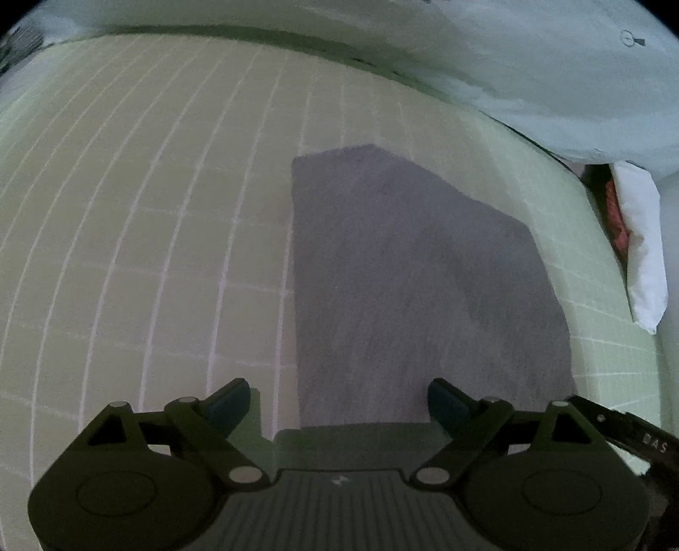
Tell me if the green checked bed sheet at 148,211 is beyond 0.3m from the camera. True or false? False
What's the spatial distance between the spot at 233,218 and the spot at 232,248? Give it in m. 0.025
Does the spot at 255,103 or the spot at 133,312 sit farther from the camera? spot at 255,103
Verify: the spot at 232,248 has smaller depth from the camera than the spot at 128,308. True or false? False
How far is the green checked bed sheet at 148,211 away from the spot at 98,155? Give it in m. 0.088
What's the camera depth reading for the spot at 186,265? Give it in m. 0.180
